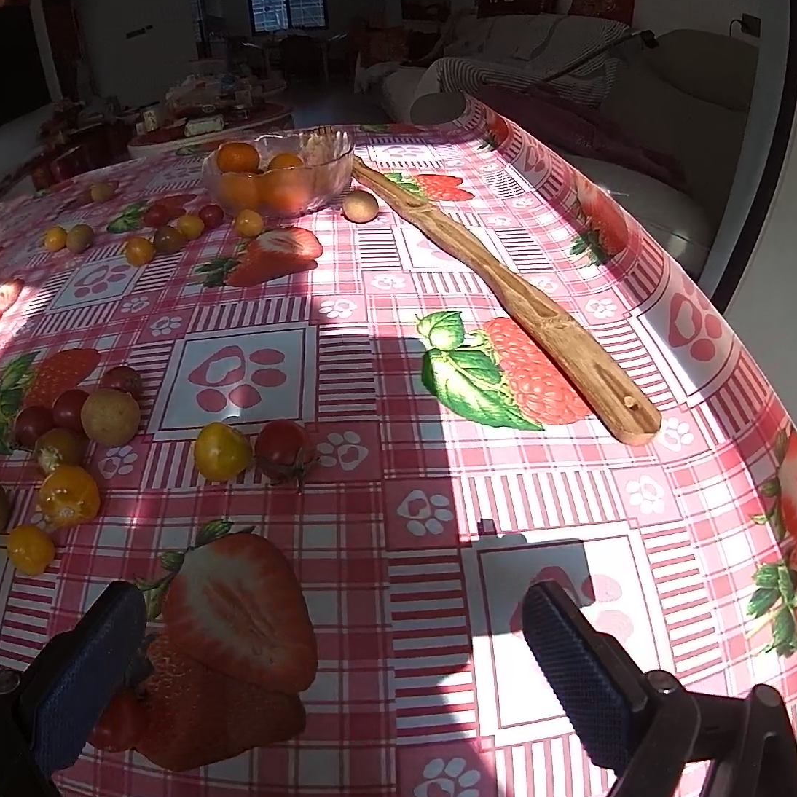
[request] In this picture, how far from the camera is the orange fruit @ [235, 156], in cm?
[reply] 29.9cm
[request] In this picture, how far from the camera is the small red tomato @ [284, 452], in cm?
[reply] 15.4cm
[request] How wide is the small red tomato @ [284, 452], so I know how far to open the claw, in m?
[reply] 0.022m
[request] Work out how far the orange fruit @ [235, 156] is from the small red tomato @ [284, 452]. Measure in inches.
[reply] 11.4in
